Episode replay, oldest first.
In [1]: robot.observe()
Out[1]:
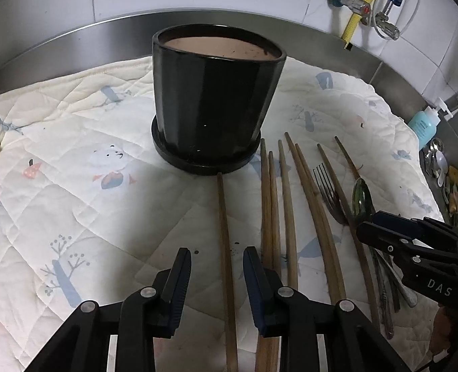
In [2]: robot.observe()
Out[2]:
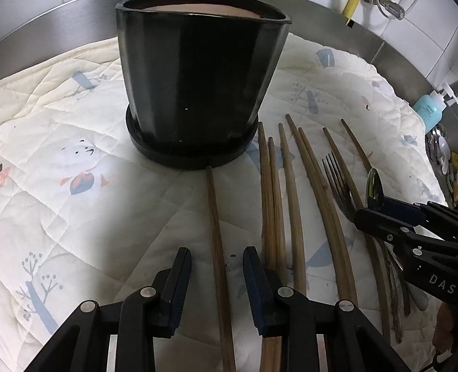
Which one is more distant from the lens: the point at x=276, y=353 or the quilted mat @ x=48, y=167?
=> The quilted mat @ x=48, y=167
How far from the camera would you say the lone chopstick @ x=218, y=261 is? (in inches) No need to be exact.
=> 5 inches
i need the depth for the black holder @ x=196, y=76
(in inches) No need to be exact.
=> 3 inches
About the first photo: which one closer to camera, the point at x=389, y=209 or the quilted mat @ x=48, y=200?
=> The quilted mat @ x=48, y=200
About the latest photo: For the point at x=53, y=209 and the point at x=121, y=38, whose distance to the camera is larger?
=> The point at x=53, y=209
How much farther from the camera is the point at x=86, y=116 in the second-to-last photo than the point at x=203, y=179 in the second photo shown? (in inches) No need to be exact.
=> 2 inches
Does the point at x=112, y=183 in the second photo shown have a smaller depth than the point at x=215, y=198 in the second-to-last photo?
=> Yes
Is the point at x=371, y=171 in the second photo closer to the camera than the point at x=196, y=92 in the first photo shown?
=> No
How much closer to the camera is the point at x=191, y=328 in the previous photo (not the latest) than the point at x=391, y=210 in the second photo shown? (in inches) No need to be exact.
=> 1 inch
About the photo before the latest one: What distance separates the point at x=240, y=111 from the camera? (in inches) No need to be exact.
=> 6 inches
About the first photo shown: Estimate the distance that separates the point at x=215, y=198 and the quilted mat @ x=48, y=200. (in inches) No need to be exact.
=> 6 inches
